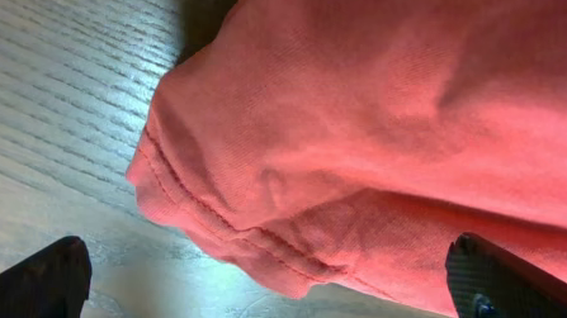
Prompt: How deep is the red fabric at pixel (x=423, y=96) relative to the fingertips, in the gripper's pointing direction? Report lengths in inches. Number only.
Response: 1.7

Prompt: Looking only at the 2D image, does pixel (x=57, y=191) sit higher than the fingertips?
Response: yes

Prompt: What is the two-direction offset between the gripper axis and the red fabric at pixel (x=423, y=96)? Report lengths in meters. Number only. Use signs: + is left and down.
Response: [-0.047, -0.021]

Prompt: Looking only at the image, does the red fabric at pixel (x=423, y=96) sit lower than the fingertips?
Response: no

